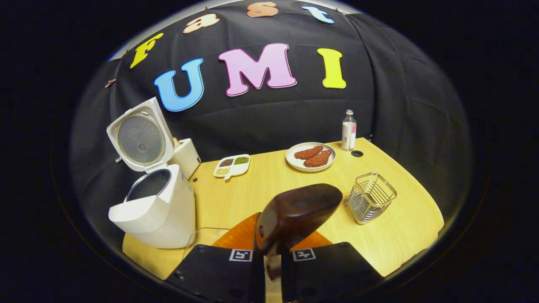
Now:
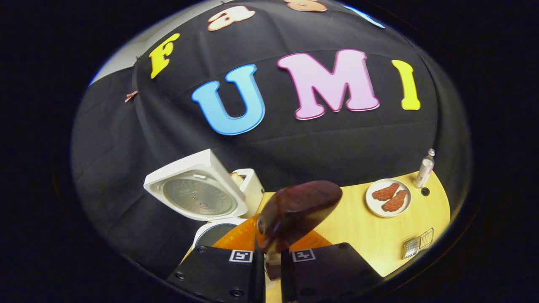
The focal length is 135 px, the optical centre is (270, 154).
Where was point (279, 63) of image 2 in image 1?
[219, 56]
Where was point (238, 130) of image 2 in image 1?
[182, 107]
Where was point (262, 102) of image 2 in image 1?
[202, 84]
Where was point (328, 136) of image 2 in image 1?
[251, 109]
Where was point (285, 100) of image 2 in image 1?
[220, 82]
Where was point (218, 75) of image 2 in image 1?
[176, 66]
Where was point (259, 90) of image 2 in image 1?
[202, 76]
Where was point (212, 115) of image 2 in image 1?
[165, 96]
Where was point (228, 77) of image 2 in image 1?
[182, 67]
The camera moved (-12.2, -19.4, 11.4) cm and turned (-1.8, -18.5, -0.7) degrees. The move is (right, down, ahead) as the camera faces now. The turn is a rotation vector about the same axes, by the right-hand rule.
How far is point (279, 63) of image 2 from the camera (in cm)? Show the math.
Same point in image 1: (219, 56)
Lens distortion: too large to triangulate
Depth by eye ~ 38.5 cm
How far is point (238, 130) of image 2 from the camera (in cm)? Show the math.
Same point in image 1: (182, 107)
Lens distortion: too large to triangulate
Depth by eye ~ 57.1 cm
